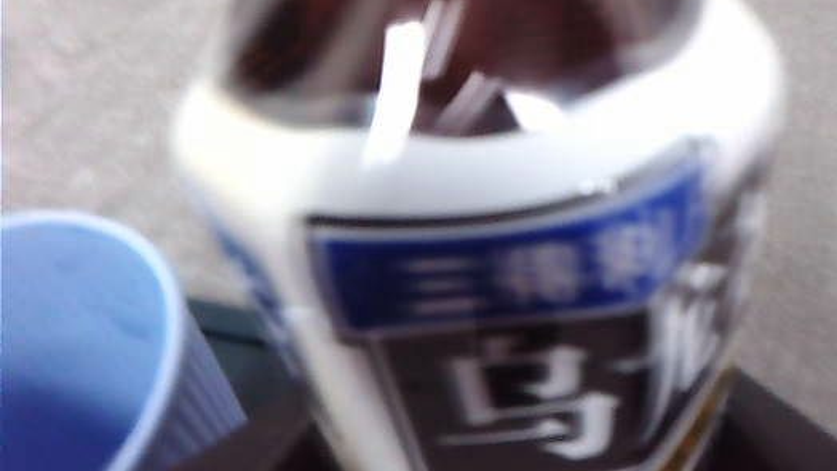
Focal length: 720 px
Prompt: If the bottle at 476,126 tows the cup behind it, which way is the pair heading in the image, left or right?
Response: Right.

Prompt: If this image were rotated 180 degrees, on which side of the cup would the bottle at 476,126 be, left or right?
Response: Left.

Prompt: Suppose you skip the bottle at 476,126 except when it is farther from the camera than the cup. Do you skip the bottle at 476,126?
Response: Yes.

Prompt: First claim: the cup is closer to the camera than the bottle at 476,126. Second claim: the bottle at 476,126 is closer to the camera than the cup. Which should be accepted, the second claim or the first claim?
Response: The second claim.

